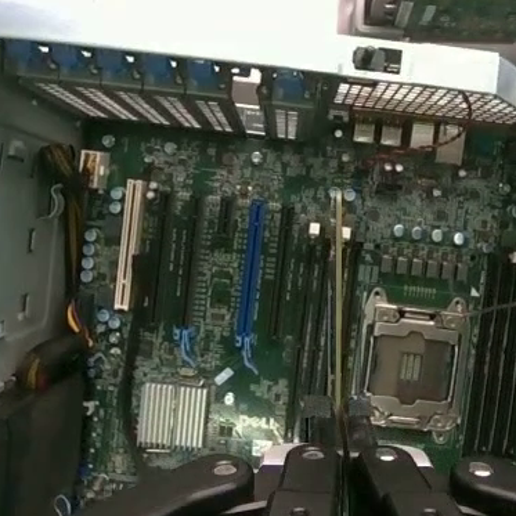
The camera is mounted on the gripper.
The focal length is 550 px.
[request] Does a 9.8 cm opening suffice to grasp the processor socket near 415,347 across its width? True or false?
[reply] True
